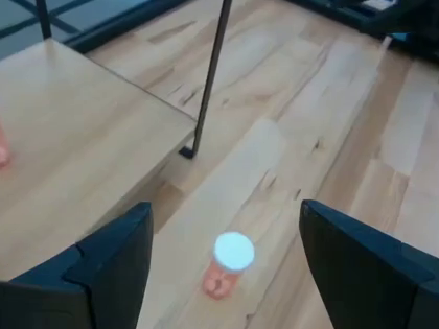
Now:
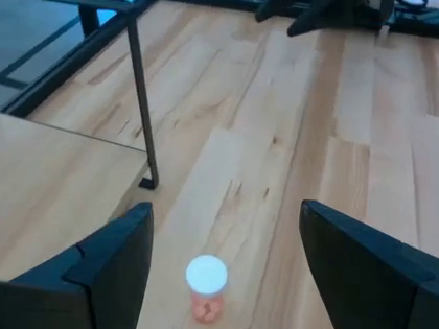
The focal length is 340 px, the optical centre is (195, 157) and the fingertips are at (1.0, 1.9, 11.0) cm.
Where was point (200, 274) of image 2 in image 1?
[228, 248]
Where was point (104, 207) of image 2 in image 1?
[143, 162]
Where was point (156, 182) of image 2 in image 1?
[195, 153]
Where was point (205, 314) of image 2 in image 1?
[215, 289]
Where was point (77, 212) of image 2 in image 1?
[118, 158]
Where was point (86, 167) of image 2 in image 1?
[135, 118]
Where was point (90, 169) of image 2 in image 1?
[139, 121]
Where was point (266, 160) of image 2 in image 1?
[304, 161]
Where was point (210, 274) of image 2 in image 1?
[238, 251]
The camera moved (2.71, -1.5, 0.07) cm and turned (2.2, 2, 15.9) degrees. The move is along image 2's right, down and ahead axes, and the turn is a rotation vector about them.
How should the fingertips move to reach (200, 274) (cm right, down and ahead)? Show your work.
In image 1: (228, 248)
Lens distortion: small
Corrected for the turn = (228, 248) rotated by (-2.2, -2, -15.9) degrees = (242, 251)
Disparity in x = 242 - 200 = 42 px
Pixels from centre = 242 - 195 = 47 px
Depth = (focal length * move right - pixels from centre * move ahead) / disparity = (340 * 2.71 - 47 * 0.07) / 42 = (921.4 - 3.29) / 42 = 918.11 / 42 = 21.9 cm
Right of the camera = (x - centre x) * depth / focal length = (200 - 195) * 21.9 / 340 = 0.3 cm
Down from the camera = (y - centre y) * depth / focal length = (274 - 157) * 21.9 / 340 = 7.5 cm
Offset = (right, down, depth) - fingertips = (0.3, 7.5, 21.9) - (1.0, 1.9, 11.0) = (-0.7, 5.6, 10.9) cm
Would closing now pinch that exact spot? no
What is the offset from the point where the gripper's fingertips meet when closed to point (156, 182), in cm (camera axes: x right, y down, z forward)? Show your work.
In image 1: (195, 153)
Lens distortion: small
Corrected for the turn = (195, 153) rotated by (-2.2, -2, -15.9) degrees = (184, 168)
Disparity in x = 184 - 156 = 28 px
Pixels from centre = 184 - 195 = -11 px
Depth = (focal length * move right - pixels from centre * move ahead) / disparity = (340 * 2.71 - (-11) * 0.07) / 28 = (921.4 - (-0.77)) / 28 = 922.17 / 28 = 32.9 cm
Right of the camera = (x - centre x) * depth / focal length = (156 - 195) * 32.9 / 340 = -3.8 cm
Down from the camera = (y - centre y) * depth / focal length = (182 - 157) * 32.9 / 340 = 2.4 cm
Offset = (right, down, depth) - fingertips = (-3.8, 2.4, 32.9) - (1.0, 1.9, 11.0) = (-4.8, 0.5, 21.9) cm
Would closing now pinch that exact spot? no
